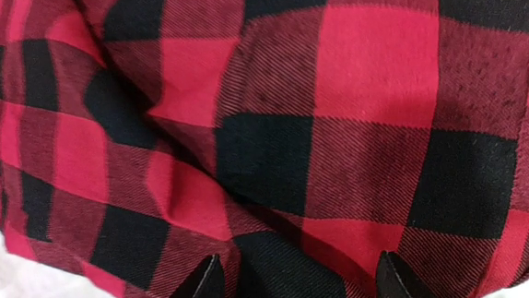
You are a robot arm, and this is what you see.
1. For the next grasp on the plaid shirt seen at x=368, y=73, shift left or shift right?
right
2. Estimate the distance from the camera to the plaid shirt seen at x=368, y=73. Answer in cm. Round it.
10 cm
3. Based on the hand-eye camera, up or down to aim at the plaid shirt seen at x=368, y=73?
up
